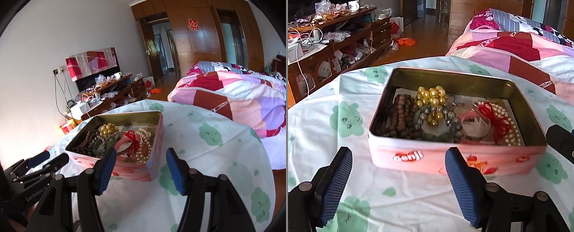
**What distance is the tabletop at 300,136 from the camera at, in cm? A rough figure will do.**
19 cm

**closest to cam between the point at 538,63 and the point at 533,142?**
The point at 533,142

**Compared with the point at 296,160, is the point at 371,4 farther from the camera?**
Yes

**Measure the straight-line distance from the tabletop at 300,136 to the point at 473,157. [cm] A rough figure will do.**
21 cm

**Which is closer: the point at 473,157, the point at 322,66?**
The point at 473,157

**How far does the point at 322,66 sit from the point at 296,160, in cm? A rough figure will do.**
115 cm

